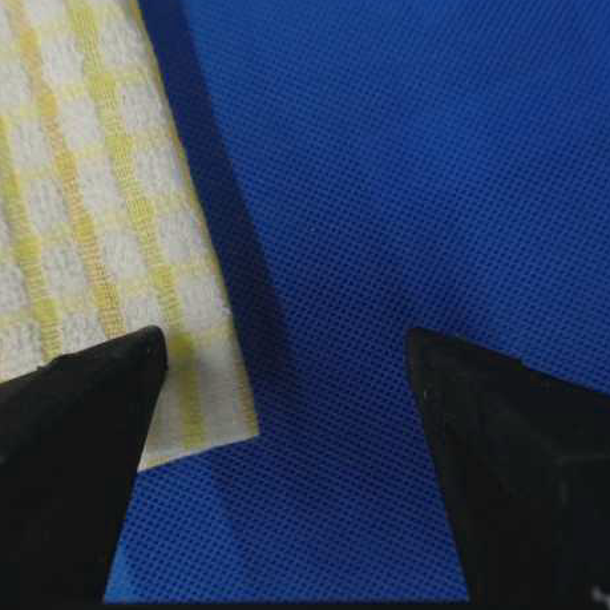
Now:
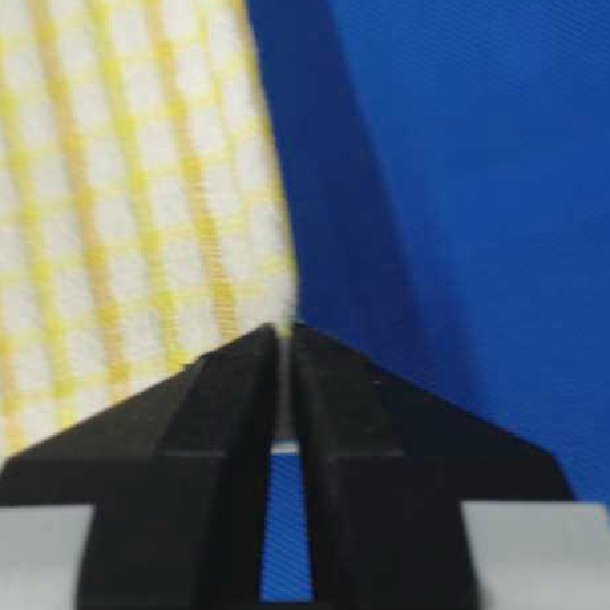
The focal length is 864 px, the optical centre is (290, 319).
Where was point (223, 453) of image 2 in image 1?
on the gripper
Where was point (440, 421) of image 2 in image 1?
on the gripper
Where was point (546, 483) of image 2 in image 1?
on the gripper
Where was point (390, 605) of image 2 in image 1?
on the gripper
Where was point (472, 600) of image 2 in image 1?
on the gripper
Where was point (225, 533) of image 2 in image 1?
on the gripper
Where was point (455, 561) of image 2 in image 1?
on the gripper
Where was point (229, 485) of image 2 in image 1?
on the gripper
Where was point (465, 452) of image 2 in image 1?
on the gripper
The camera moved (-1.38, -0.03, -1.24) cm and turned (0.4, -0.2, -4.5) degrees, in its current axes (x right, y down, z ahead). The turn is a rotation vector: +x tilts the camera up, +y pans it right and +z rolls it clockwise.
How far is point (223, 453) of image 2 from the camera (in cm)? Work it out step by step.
In image 1: it moves with the camera, so can't triangulate
Estimated depth ~ 8.8 cm
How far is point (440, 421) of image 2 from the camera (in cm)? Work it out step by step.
In image 1: it moves with the camera, so can't triangulate
Estimated depth ~ 9.9 cm
